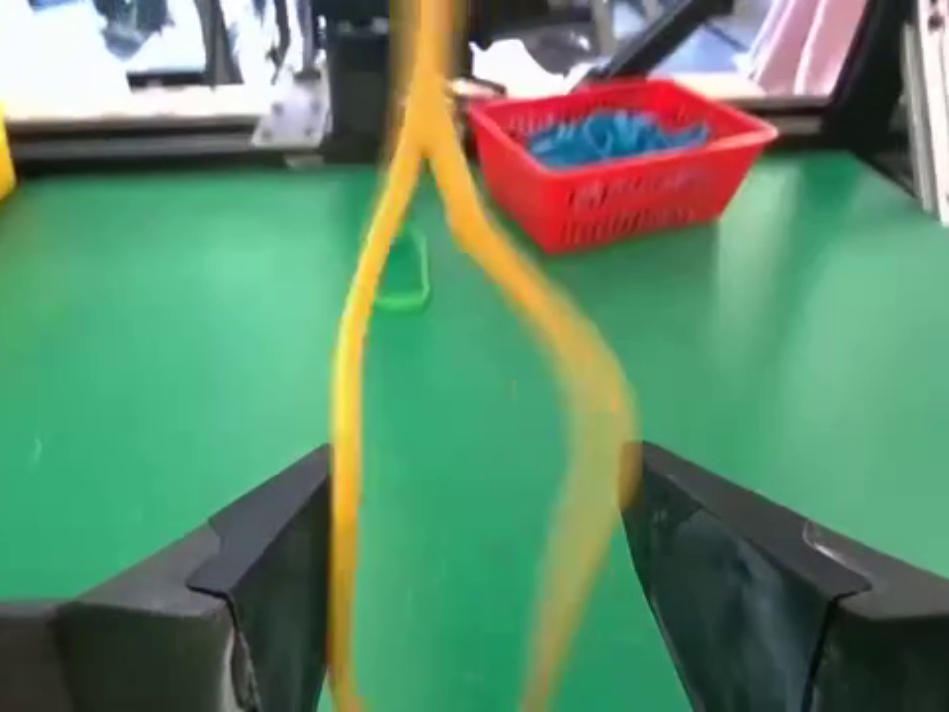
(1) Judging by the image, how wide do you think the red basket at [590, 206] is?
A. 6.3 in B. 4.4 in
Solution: A.
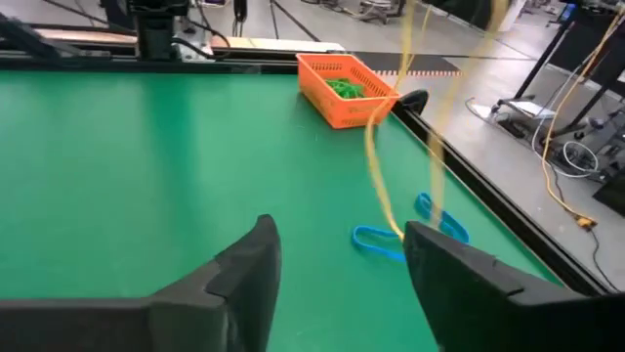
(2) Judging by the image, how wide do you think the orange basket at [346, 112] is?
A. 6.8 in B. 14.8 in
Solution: A.
